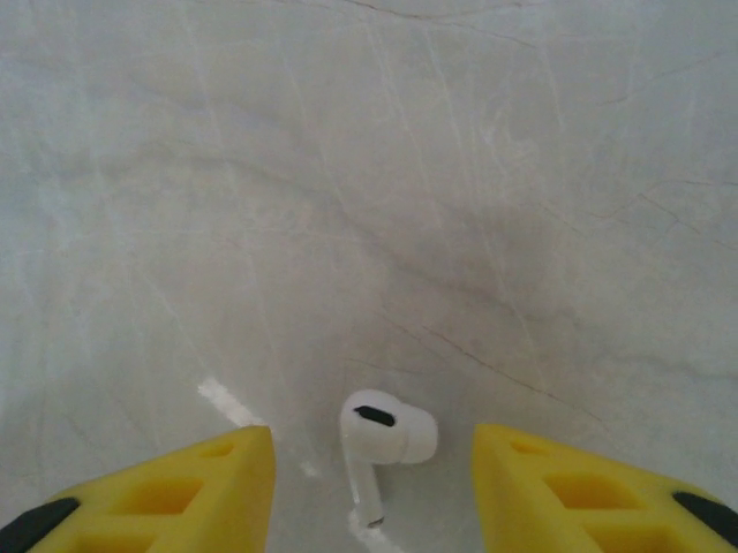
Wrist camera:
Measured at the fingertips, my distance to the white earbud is 1.0 centimeters.
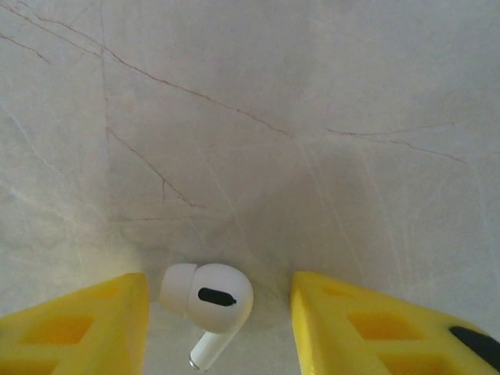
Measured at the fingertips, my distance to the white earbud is 1.0 centimeters.
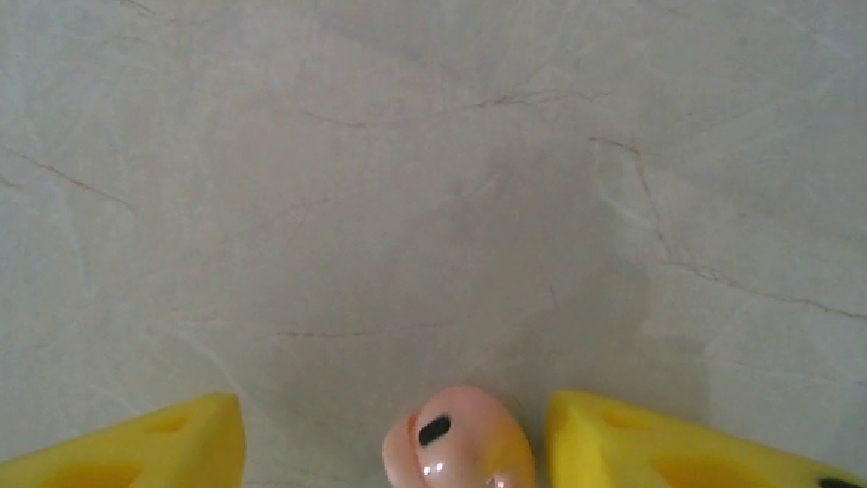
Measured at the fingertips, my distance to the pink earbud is 1.0 centimeters.
